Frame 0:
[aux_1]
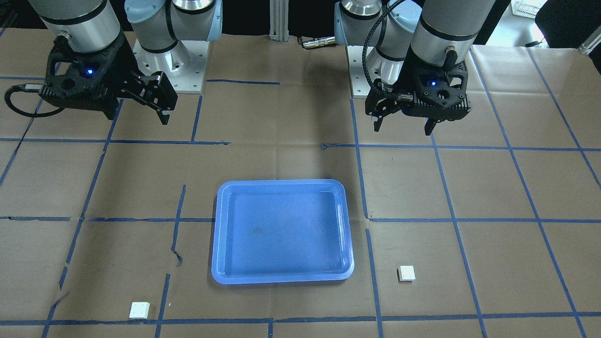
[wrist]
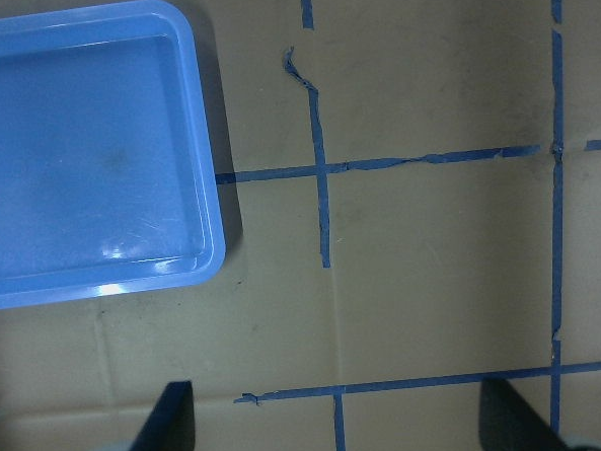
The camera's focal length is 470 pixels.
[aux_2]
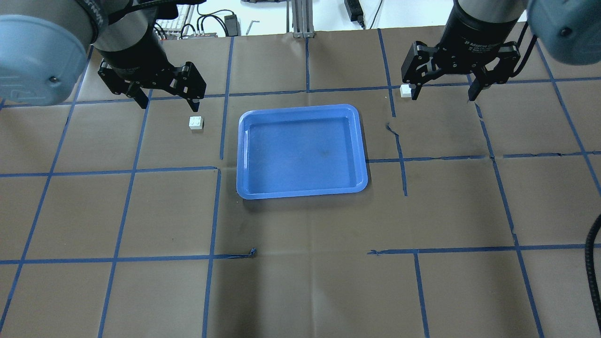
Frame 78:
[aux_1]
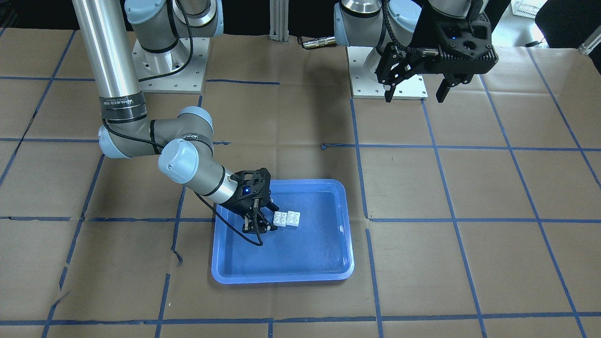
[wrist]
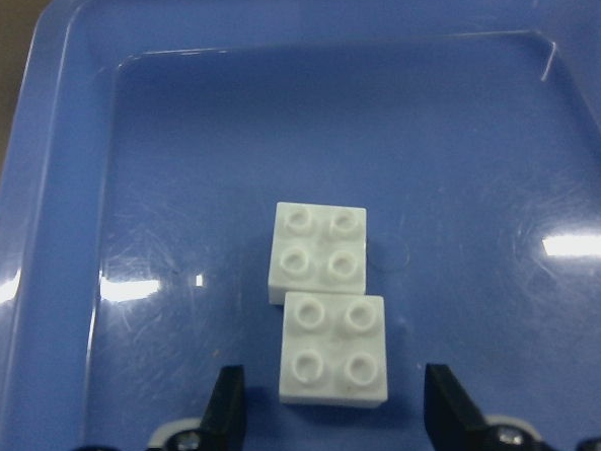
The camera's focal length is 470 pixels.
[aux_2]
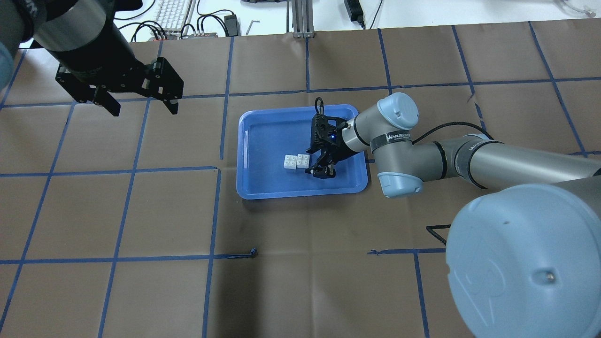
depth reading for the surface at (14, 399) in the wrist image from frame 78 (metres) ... 0.130
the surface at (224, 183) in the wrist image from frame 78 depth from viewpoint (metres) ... 0.195
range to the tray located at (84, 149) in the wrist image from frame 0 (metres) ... 0.463
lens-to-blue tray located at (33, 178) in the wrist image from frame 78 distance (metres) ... 0.159
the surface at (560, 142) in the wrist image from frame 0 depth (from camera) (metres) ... 0.466
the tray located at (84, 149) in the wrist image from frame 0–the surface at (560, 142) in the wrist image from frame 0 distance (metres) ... 0.471
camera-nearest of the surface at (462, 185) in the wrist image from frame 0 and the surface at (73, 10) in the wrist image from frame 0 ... surface at (73, 10) in the wrist image from frame 0
